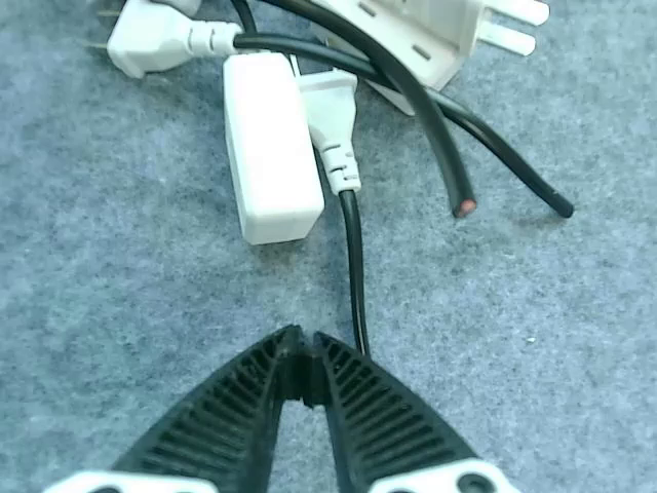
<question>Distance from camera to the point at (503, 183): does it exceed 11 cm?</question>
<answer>Yes</answer>
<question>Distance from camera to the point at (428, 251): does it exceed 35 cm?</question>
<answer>No</answer>
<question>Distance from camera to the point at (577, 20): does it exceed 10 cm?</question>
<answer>Yes</answer>
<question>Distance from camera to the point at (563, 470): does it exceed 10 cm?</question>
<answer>Yes</answer>
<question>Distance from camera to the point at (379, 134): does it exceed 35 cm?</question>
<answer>No</answer>
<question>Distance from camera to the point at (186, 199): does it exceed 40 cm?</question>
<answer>No</answer>
